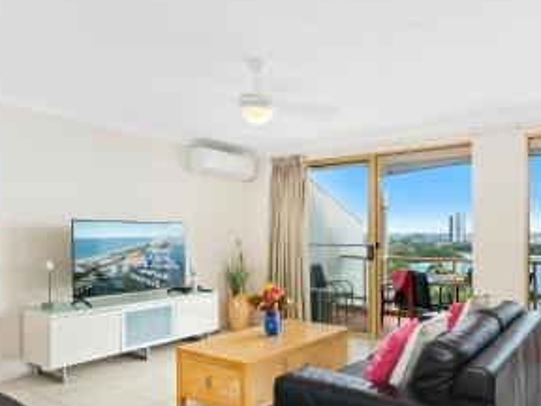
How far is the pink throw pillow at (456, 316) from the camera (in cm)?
251.9
